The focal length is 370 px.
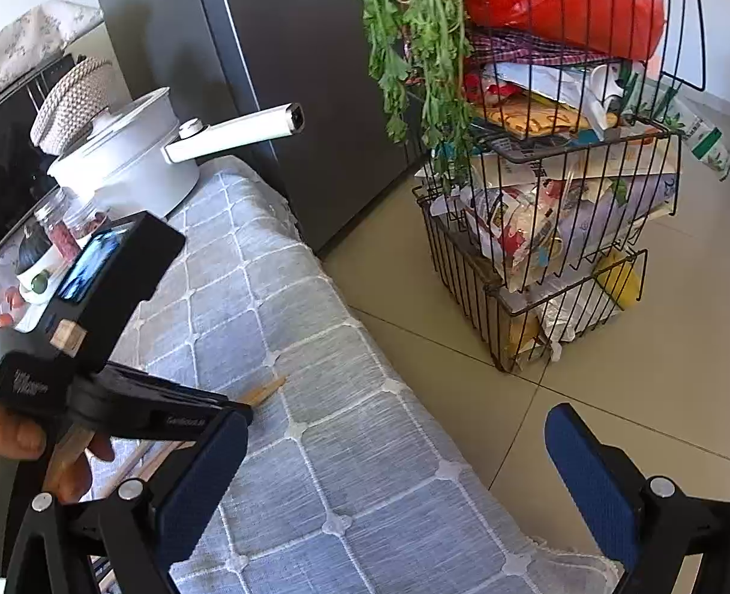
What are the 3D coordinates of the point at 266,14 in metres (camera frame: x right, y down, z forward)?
(-0.178, -0.473, 0.470)

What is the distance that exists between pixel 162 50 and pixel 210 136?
0.420m

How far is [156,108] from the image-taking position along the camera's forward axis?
1.369 feet

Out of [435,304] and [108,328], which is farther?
[435,304]

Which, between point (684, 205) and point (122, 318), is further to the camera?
point (684, 205)

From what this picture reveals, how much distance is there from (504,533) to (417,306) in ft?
1.826

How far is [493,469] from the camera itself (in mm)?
476

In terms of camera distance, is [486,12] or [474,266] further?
[474,266]

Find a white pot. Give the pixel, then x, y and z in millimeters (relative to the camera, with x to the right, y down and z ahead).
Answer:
(122, 163), at (-337, -183, 405)

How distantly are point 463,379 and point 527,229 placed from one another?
321 mm

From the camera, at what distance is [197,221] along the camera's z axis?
18.59 inches

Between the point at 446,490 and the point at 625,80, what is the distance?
1.198ft

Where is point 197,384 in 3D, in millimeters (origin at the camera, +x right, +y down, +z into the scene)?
(-144, 73, 286)

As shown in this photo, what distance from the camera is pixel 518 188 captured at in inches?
13.21

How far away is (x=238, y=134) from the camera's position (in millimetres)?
424

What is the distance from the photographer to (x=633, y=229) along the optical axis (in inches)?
14.71

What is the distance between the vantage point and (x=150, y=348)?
331 millimetres

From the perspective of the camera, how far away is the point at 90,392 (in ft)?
0.382
